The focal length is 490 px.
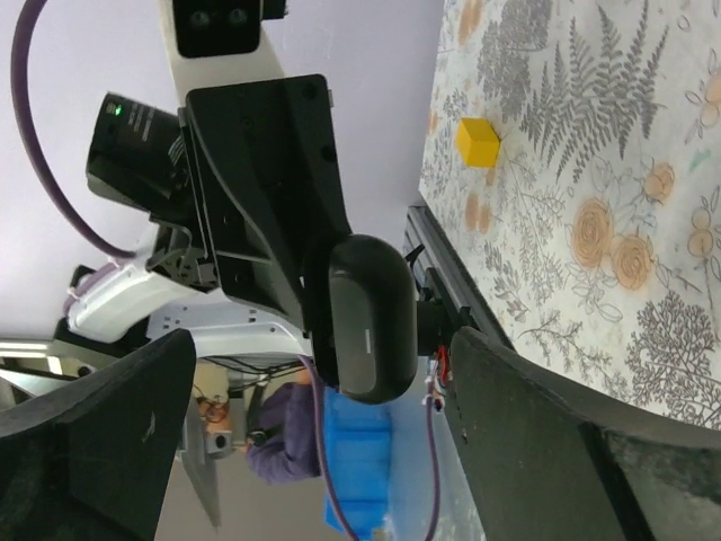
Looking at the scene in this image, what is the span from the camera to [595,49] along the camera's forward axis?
0.29 m

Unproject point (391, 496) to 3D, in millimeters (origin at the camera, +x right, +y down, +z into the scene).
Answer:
(52, 393, 847)

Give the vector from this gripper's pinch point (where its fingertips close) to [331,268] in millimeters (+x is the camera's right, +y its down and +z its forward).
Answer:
(2, -21, 20)

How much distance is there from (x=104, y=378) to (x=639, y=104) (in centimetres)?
26.6

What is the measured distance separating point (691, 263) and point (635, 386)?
6.6 centimetres

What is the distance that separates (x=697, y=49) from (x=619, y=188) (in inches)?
2.77

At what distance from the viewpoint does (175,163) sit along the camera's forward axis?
0.972ft

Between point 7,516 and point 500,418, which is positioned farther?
point 500,418

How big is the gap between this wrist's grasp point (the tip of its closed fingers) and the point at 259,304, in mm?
78

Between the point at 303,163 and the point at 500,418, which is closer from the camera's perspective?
the point at 500,418

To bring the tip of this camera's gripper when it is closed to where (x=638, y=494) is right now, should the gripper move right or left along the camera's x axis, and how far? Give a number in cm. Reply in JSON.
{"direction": "right", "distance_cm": 4.6}

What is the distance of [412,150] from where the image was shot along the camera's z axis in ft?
2.55

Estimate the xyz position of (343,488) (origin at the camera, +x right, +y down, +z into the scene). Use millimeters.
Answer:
(-33, 396, 878)

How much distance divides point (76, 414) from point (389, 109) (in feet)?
2.38

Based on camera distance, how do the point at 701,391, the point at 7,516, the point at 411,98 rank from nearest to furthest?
the point at 7,516 < the point at 701,391 < the point at 411,98

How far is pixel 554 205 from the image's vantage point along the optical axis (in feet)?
1.08

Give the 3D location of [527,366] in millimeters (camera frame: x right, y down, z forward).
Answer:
(36, 21, 109)

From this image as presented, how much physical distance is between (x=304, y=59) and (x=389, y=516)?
30.02 inches

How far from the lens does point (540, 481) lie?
8.9 centimetres

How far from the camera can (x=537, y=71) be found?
1.193 feet

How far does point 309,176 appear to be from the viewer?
0.738ft

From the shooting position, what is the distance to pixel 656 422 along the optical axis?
0.261 feet

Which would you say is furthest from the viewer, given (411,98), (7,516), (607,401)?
(411,98)

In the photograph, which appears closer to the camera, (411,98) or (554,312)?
(554,312)

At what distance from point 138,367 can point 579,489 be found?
0.09 m

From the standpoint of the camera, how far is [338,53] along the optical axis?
70.4 cm

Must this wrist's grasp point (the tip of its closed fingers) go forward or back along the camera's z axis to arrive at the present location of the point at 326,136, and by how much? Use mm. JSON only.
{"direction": "forward", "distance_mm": 83}
